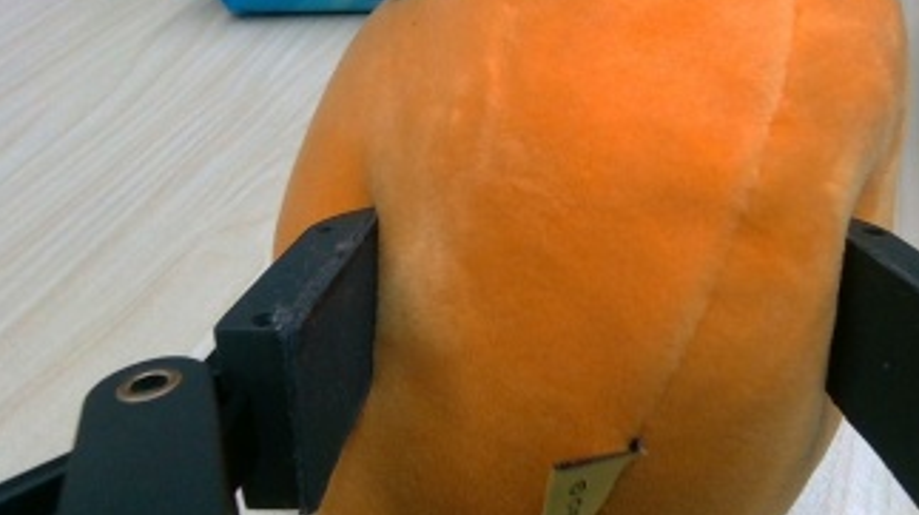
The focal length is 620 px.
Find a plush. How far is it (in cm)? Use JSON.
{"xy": [607, 120], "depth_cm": 6.9}
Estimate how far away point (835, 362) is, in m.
0.085
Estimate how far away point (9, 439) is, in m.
0.162
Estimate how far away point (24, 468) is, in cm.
15.6
